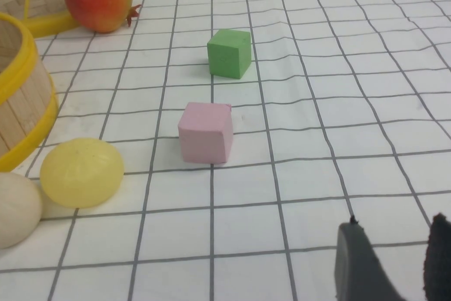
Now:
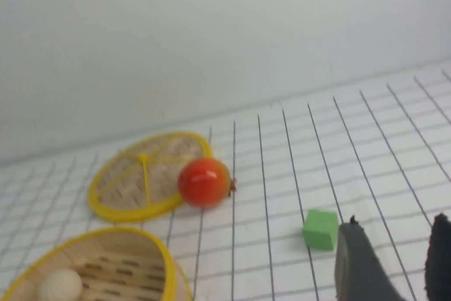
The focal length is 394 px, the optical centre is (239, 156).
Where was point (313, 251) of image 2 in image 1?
[216, 78]
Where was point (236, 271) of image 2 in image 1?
[120, 88]
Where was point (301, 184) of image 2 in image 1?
[217, 25]
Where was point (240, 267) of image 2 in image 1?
[126, 87]
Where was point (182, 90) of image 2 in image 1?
out of view
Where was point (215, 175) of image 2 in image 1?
out of view
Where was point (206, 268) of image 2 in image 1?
[83, 82]
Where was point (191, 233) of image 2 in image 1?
[73, 53]
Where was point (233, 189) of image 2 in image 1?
[135, 17]
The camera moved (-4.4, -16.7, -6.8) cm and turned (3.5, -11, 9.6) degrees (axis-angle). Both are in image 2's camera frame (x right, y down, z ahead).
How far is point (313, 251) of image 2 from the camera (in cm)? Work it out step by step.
In image 1: (216, 78)
Lens distortion: small
With the camera's turn undone = (216, 78) rotated by (-3.5, 11, -9.6) degrees = (281, 101)
Shift in y = 101 - 251 = -150 px
Pixels from centre = 101 - 156 = -55 px
Depth = (focal length × move down - pixels from centre × move ahead) / shift = (394 × (-16.7) - (-55) × (-6.8)) / (-150) = (-6579.8 - 374) / (-150) = -6953.8 / (-150) = 46.4 cm
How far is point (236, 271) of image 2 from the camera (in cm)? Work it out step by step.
In image 1: (120, 88)
Lens distortion: small
With the camera's turn undone = (120, 88) rotated by (-3.5, 11, -9.6) degrees = (192, 128)
Shift in y = 128 - 271 = -143 px
Pixels from centre = 128 - 156 = -28 px
Depth = (focal length × move down - pixels from centre × move ahead) / shift = (394 × (-16.7) - (-28) × (-6.8)) / (-143) = (-6579.8 - 190.4) / (-143) = -6770.2 / (-143) = 47.3 cm
